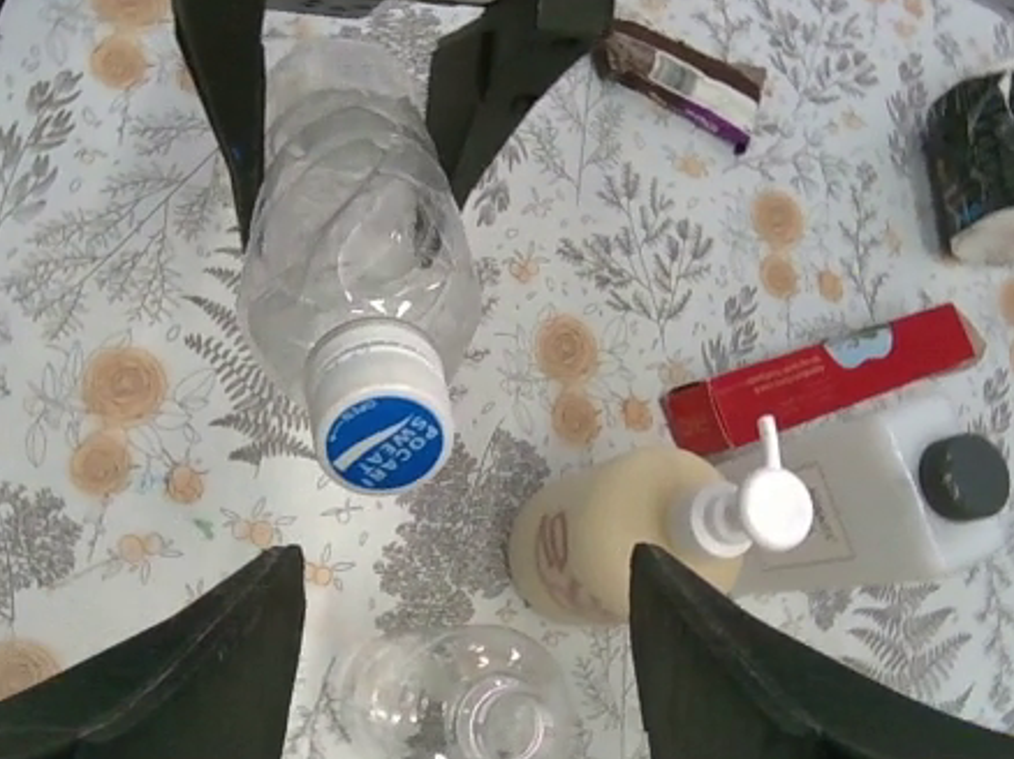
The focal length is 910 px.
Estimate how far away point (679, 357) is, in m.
0.542
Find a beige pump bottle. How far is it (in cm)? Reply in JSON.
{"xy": [665, 498], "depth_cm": 37.5}
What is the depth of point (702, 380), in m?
0.493
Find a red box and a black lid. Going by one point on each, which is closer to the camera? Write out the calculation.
Red box: pixel (813, 382), depth ~ 50.8 cm
Black lid: pixel (964, 470), depth ~ 36.1 cm
Comparison: 36.1 < 50.8
Closer: black lid
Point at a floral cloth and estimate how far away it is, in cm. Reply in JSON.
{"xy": [63, 447], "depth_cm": 43.0}
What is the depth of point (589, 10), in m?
0.227
